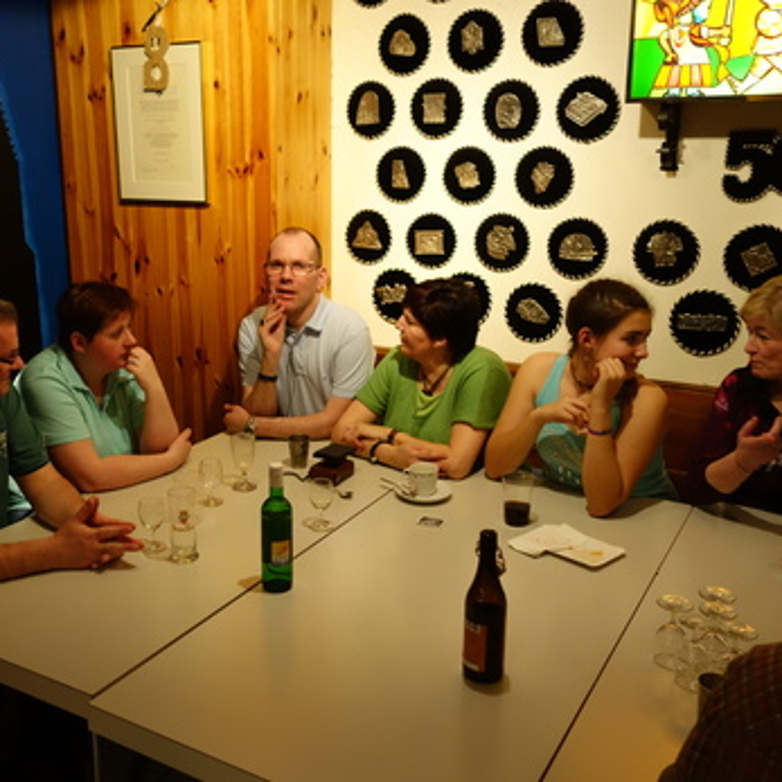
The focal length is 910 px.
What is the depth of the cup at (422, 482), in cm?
237.4
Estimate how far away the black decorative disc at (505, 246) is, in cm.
301.0
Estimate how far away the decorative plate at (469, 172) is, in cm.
297.3
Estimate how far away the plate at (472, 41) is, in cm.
281.1
